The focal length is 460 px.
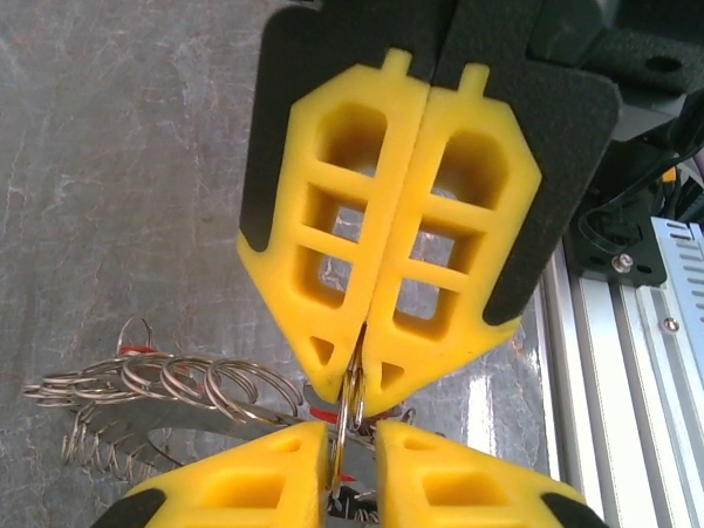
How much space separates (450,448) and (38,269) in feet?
0.951

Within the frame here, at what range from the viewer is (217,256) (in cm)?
29.8

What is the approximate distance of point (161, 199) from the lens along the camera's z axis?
0.317 m

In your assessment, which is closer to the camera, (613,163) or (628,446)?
(628,446)

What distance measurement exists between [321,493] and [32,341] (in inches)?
9.57

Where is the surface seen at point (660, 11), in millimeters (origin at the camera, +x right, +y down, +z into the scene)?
(52, -43, 79)

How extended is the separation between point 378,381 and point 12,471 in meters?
0.228

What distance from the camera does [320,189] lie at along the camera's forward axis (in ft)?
0.247

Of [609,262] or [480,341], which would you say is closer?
[480,341]

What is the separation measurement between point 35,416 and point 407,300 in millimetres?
220

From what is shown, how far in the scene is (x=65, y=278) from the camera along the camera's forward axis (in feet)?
0.905

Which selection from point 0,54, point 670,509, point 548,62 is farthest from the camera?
point 0,54

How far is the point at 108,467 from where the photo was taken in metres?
0.219

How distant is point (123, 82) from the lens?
379 mm

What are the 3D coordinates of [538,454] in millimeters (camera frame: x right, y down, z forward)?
(104, 107, 256)

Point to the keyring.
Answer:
[175,384]

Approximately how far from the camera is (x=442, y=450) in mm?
76

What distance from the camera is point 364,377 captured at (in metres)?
0.087
